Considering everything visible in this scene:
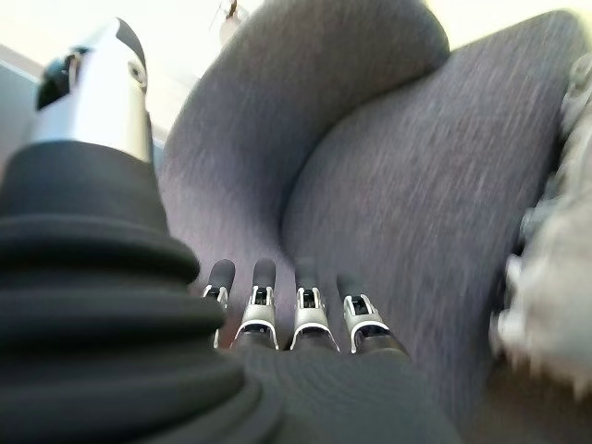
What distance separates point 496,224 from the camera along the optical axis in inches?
13.83

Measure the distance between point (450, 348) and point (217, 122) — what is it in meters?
0.69

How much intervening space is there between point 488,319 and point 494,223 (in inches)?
4.43

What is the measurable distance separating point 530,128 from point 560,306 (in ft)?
0.71

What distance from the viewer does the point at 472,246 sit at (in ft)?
1.15

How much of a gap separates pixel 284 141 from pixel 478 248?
0.57 metres

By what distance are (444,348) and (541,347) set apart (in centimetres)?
9.3

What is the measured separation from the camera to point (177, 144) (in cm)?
76.0

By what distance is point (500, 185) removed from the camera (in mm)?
360

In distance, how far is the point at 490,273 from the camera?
34.3 cm

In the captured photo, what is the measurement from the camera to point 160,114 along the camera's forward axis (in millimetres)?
1557

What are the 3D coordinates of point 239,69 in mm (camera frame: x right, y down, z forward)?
(-94, -359, 759)

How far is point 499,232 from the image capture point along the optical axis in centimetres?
34.9

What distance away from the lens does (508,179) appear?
14.16 inches

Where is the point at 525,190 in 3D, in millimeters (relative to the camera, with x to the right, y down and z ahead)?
(308, -20, 358)

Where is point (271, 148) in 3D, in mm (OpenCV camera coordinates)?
(-10, -167, 818)

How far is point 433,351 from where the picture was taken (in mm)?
336

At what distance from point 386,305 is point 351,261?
99 millimetres
